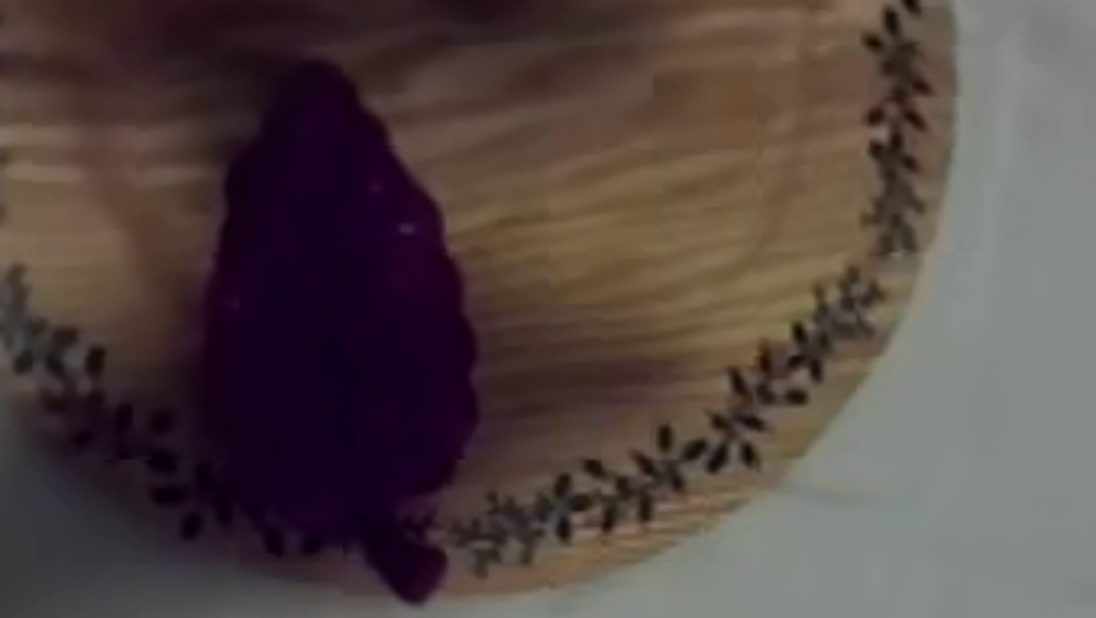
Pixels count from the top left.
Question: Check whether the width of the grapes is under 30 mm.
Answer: no

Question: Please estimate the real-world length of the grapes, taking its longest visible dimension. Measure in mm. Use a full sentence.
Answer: End to end, the grapes spans about 101 mm.

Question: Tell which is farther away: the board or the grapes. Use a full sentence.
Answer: Between the board and the grapes, the greater distance from the camera belongs to the board.

